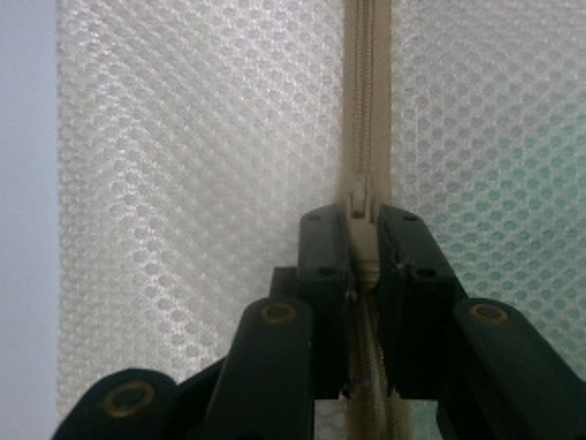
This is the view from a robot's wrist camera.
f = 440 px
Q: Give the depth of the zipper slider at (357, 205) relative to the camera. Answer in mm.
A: The camera is 98 mm from the zipper slider at (357, 205).
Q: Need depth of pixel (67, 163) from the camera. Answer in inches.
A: 4.8 in.
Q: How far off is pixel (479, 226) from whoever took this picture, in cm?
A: 11.5 cm, roughly.
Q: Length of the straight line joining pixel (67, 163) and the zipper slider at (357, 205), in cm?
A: It's about 7.9 cm.
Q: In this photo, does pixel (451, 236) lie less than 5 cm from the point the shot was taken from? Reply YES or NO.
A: NO.
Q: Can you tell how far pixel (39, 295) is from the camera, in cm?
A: Approximately 12.3 cm.
